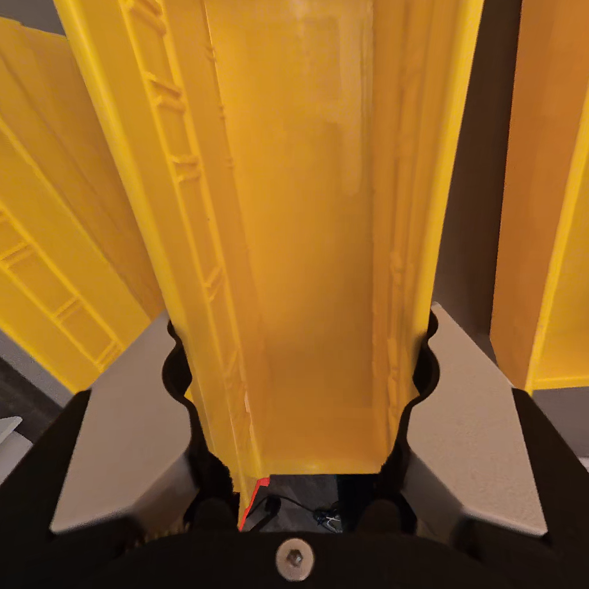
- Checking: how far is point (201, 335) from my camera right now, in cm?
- About 13.6 cm.
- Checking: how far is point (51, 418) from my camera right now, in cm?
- About 191.9 cm.
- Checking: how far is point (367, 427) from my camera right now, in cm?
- About 22.0 cm.
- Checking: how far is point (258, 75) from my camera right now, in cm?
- About 16.8 cm.
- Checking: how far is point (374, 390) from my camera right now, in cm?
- About 21.4 cm.
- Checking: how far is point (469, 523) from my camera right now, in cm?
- About 5.4 cm.
